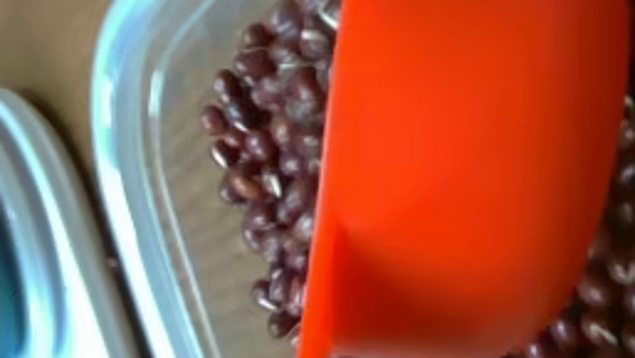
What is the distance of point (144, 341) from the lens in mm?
356

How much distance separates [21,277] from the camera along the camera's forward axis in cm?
34.5

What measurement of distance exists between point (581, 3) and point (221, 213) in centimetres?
19.9

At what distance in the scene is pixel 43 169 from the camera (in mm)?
350

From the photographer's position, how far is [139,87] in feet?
0.518

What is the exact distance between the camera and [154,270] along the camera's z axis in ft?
0.551

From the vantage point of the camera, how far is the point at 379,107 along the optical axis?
3.62 inches

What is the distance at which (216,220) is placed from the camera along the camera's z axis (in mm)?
285

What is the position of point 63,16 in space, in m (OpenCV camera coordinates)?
(-0.110, -0.070, 0.352)

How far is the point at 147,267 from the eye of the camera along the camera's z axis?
0.548ft

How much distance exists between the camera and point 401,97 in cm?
9.2

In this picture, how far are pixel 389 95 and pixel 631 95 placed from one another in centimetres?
4.7

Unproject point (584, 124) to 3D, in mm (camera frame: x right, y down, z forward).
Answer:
(31, -6, 96)

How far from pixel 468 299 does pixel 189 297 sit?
0.231m

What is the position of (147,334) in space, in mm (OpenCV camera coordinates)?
(-77, 70, 355)

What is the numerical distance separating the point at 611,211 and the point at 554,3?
0.137 feet
